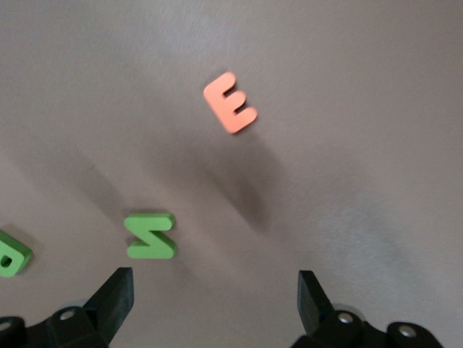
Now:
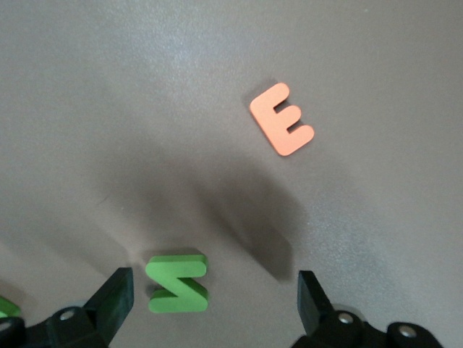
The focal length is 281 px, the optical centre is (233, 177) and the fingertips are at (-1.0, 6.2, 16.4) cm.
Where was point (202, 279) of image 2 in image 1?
[169, 232]
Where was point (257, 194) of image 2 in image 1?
[214, 164]
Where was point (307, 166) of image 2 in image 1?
[254, 141]
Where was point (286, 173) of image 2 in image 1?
[237, 147]
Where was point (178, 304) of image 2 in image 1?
[150, 251]
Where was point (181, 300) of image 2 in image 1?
[152, 249]
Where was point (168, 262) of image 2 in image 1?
[141, 218]
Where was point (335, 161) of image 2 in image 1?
[278, 138]
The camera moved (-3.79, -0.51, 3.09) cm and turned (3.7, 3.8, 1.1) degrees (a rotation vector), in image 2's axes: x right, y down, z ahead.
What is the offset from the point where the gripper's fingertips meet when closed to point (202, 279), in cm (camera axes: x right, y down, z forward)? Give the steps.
Match in image 1: (169, 232)
Lens distortion: small
With the camera's turn undone = (169, 232) rotated by (-3.7, -3.8, -1.1) degrees = (149, 254)
Shift in x = 149 - 202 = -53 px
Pixels from centre = 149 - 233 = -84 px
Depth = (focal length · move right - pixels from centre · move ahead) / shift = (281 · (-3.79) - (-84) · 3.09) / (-53) = (-1064.99 - (-259.56)) / (-53) = -805.43 / (-53) = 15.2 cm
Right of the camera = (x - centre x) · depth / focal length = (202 - 233) · 15.2 / 281 = -1.7 cm
Down from the camera = (y - centre y) · depth / focal length = (279 - 177) · 15.2 / 281 = 5.5 cm
From the fingertips = (right, down, depth) - fingertips = (-1.7, 5.5, 15.2) - (-1.0, 6.2, 16.4) = (-0.7, -0.7, -1.2) cm
Would the fingertips close on that exact spot? yes
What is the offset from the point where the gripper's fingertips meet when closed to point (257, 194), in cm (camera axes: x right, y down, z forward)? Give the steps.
Match in image 1: (214, 164)
Lens distortion: small
With the camera's turn undone = (214, 164) rotated by (-3.7, -3.8, -1.1) degrees = (195, 183)
Shift in x = 195 - 257 = -62 px
Pixels from centre = 195 - 233 = -38 px
Depth = (focal length · move right - pixels from centre · move ahead) / shift = (281 · (-3.79) - (-38) · 3.09) / (-62) = (-1064.99 - (-117.42)) / (-62) = -947.57 / (-62) = 15.3 cm
Right of the camera = (x - centre x) · depth / focal length = (257 - 233) · 15.3 / 281 = 1.3 cm
Down from the camera = (y - centre y) · depth / focal length = (194 - 177) · 15.3 / 281 = 0.9 cm
From the fingertips = (right, down, depth) - fingertips = (1.3, 0.9, 15.3) - (-1.0, 6.2, 16.4) = (2.3, -5.3, -1.1) cm
Would the fingertips close on that exact spot? no
